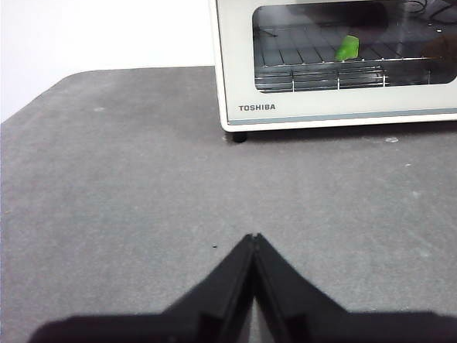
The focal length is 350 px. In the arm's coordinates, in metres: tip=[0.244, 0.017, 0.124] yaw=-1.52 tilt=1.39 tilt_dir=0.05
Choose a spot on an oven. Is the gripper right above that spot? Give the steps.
Oven: pixel (434, 75)
Spot straight below the gripper: below the image
Gap right in the image ~ 0.197 m
Gap up in the image ~ 0.296 m
Image right, in the arm's axes = (cos(yaw), sin(yaw)) = (cos(-1.52), sin(-1.52)) = (0.051, -0.999)
Image up, in the arm's axes = (-sin(yaw), cos(yaw)) = (0.999, 0.051)
Move = gap right * image right + gap up * image up = 0.197 * (0.051, -0.999) + 0.296 * (0.999, 0.051) = (0.306, -0.182) m
Goal = tip + move = (0.244, 0.017) + (0.306, -0.182) = (0.550, -0.165) m
Distance to move = sqrt(0.306**2 + (-0.182)**2) = 0.356 m
Lined up (within 0.02 m)? 0.356 >= 0.02, so no
